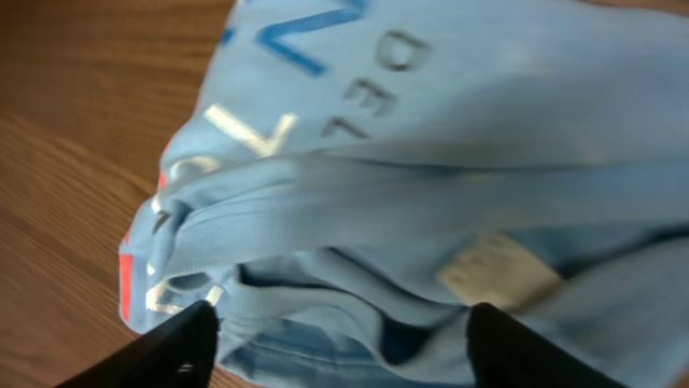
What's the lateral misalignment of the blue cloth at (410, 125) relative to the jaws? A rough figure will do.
Right: 2 centimetres.
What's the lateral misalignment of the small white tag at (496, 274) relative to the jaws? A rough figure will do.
Right: 5 centimetres.
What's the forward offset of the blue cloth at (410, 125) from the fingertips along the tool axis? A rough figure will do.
About 4 centimetres.
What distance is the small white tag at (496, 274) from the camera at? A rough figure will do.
About 11 centimetres.
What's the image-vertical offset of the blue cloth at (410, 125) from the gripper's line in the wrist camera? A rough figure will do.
Up: 4 centimetres.
